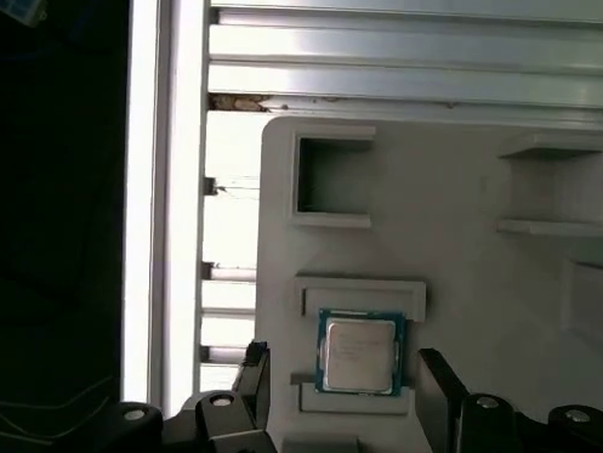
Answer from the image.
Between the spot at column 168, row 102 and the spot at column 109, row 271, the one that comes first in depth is the spot at column 168, row 102.
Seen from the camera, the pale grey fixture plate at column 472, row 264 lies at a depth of 8.6 in.
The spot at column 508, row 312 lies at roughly 8.6 in from the camera.
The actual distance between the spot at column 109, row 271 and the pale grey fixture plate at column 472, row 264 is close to 39.9 in.
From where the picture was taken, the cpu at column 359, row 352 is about 8.2 in away.
